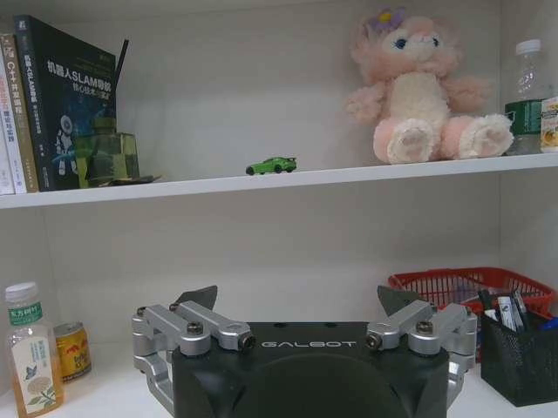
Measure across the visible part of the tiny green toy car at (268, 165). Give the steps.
Physical size ≈ 7.8 cm
Edge pixels: (247, 167), (297, 163)
Size in the image = √((297 − 247)² + (167 − 163)²) = 50 px
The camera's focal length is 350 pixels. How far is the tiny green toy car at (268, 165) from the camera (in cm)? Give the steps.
Distance from the camera = focal length × physical size / size in the image = 350 × 7.8 / 50 = 54.6 cm
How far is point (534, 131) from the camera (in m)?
0.540
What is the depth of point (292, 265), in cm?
73.0
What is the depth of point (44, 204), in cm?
48.2
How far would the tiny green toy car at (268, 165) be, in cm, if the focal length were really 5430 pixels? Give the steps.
Distance from the camera = focal length × physical size / size in the image = 5430 × 7.8 / 50 = 847.1 cm
